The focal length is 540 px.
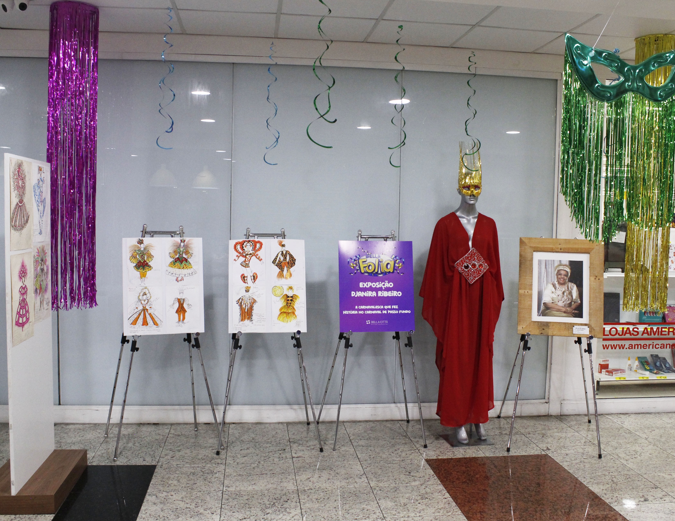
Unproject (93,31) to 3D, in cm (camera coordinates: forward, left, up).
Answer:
(313, 142, 134)

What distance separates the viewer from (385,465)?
10.1ft

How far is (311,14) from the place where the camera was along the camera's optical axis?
3.17m

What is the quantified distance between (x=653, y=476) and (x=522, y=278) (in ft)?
4.32

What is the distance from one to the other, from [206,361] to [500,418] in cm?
216

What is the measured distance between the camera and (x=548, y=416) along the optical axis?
4.00 meters

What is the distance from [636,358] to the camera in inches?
169

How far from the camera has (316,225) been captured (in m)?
3.77

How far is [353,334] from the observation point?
3.84 m

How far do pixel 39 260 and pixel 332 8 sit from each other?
210 cm

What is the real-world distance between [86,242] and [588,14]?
10.5ft

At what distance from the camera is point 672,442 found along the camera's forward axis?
3.54 metres

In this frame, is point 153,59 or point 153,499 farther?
point 153,59

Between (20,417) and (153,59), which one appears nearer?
(20,417)

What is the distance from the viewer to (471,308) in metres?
3.38

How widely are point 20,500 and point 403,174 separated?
291 centimetres

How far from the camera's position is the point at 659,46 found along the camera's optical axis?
3.21 m

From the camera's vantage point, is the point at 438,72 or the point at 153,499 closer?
the point at 153,499

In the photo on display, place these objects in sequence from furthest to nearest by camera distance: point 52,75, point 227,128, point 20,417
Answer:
point 227,128 → point 52,75 → point 20,417

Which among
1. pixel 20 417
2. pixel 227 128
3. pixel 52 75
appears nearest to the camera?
pixel 20 417

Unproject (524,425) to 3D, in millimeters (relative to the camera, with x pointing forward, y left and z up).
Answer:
(3801, -1323, -1168)

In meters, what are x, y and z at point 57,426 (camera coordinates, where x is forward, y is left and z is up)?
(3.60, 1.87, -1.11)

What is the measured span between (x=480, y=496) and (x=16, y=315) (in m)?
2.42
